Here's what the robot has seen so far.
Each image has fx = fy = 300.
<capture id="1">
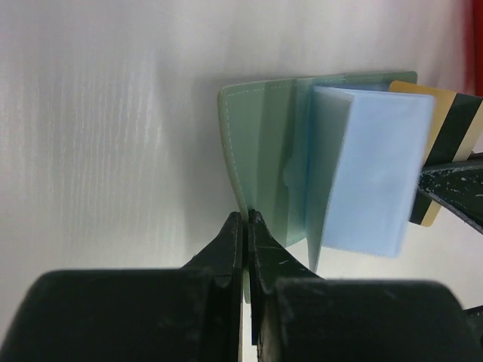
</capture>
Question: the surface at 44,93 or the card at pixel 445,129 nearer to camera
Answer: The surface at 44,93.

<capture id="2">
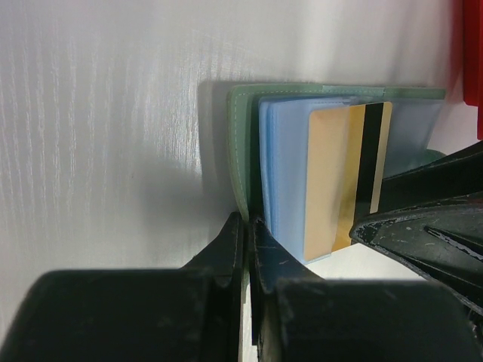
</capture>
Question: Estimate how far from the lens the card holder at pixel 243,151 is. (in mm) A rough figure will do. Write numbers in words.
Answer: One hundred thirty-one millimetres.

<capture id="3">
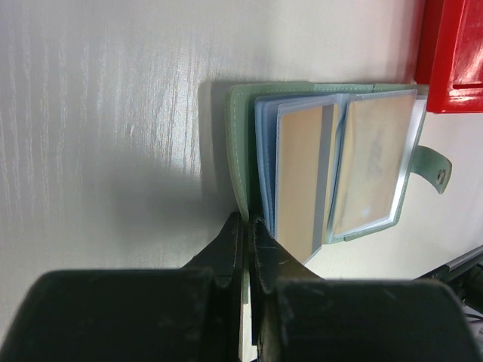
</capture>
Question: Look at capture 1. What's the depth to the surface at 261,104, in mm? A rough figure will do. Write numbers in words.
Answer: One hundred forty-six millimetres.

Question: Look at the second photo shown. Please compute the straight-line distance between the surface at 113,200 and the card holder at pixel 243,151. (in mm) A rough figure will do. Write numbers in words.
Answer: Fifty-seven millimetres.

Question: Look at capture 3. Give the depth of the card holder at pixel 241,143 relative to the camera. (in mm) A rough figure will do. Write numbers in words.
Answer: One hundred twenty-six millimetres.

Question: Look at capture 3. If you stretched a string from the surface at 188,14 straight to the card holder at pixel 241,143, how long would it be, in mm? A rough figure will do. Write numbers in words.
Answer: Fifty-two millimetres.

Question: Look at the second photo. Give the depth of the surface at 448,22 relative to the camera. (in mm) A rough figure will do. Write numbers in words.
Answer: One hundred seventy-nine millimetres.

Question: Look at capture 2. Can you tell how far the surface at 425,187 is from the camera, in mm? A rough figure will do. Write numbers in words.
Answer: One hundred sixty-eight millimetres.

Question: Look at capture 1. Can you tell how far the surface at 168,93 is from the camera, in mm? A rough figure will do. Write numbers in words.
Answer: One hundred forty millimetres.

